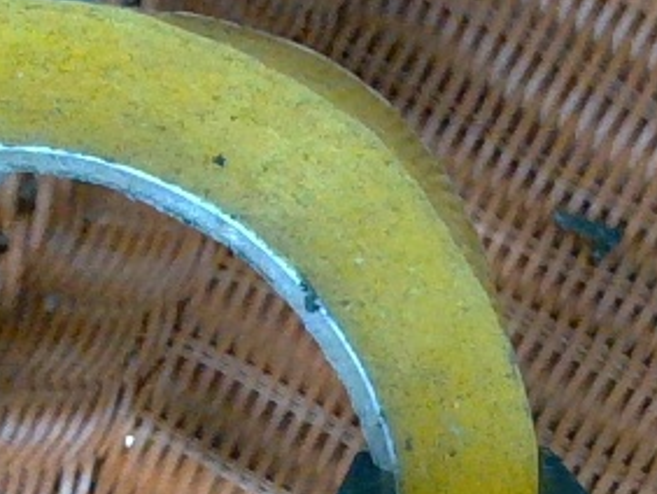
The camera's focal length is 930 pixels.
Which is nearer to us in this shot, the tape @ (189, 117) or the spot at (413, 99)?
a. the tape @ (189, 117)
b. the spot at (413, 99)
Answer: a. the tape @ (189, 117)
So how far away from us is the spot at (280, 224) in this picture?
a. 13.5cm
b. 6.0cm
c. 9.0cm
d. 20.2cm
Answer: c. 9.0cm
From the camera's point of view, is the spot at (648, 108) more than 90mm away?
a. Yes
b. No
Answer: a. Yes
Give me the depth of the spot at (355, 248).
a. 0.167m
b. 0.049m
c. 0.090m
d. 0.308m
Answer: c. 0.090m
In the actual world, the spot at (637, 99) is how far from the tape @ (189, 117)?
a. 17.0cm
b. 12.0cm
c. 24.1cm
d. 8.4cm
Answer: a. 17.0cm
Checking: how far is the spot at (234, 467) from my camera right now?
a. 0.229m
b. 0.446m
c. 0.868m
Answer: a. 0.229m
